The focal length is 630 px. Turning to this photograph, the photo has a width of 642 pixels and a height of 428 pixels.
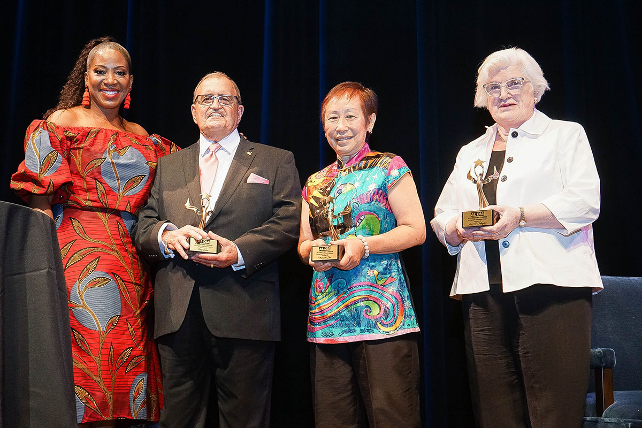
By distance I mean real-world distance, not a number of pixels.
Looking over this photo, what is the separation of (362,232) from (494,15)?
1713mm

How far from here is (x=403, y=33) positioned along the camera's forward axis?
11.3 ft

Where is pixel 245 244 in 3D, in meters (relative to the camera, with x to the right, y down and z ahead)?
(-0.28, 0.11, 2.33)

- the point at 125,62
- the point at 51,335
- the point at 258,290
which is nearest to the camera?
the point at 51,335

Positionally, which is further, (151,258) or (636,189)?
(636,189)

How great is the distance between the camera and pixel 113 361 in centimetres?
239

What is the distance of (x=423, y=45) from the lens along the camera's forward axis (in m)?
3.36

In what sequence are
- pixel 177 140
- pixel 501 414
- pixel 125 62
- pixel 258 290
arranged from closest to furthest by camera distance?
1. pixel 501 414
2. pixel 258 290
3. pixel 125 62
4. pixel 177 140

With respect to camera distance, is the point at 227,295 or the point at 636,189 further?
the point at 636,189

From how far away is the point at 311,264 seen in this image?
89.7 inches

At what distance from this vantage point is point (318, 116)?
11.3 feet

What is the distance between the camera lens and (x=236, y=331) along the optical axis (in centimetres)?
230

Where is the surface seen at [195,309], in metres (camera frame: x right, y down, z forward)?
(-0.47, 0.36, 2.36)

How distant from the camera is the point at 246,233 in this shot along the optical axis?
241 centimetres

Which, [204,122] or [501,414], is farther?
[204,122]

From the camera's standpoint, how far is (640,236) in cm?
313

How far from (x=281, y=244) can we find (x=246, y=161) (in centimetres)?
40

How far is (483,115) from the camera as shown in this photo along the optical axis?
335 centimetres

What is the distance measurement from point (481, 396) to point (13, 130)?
2918 mm

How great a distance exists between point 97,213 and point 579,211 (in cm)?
183

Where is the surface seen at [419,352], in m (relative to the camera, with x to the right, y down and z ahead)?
(0.52, 0.73, 3.29)

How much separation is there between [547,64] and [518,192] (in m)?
1.47

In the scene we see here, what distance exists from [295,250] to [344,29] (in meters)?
1.25
